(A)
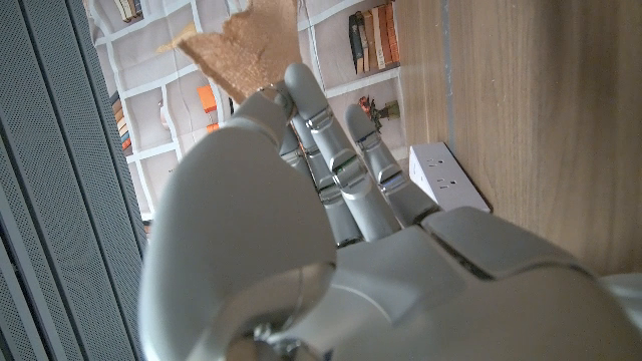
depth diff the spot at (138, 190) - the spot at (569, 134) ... 57.2 cm
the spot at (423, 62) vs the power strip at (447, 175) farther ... the spot at (423, 62)
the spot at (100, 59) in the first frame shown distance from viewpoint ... 67.4 cm
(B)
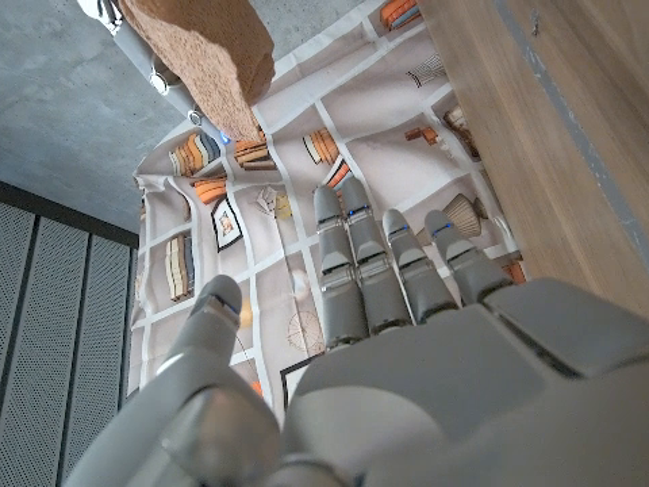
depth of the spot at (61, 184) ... 126.1 cm
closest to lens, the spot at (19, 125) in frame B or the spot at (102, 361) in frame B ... the spot at (19, 125) in frame B
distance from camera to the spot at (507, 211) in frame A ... 21.2 cm
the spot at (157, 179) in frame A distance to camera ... 69.7 cm
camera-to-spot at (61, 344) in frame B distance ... 118.9 cm
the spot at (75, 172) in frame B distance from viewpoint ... 122.5 cm
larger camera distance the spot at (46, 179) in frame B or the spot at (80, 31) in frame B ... the spot at (46, 179) in frame B
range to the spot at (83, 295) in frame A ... 105.4 cm
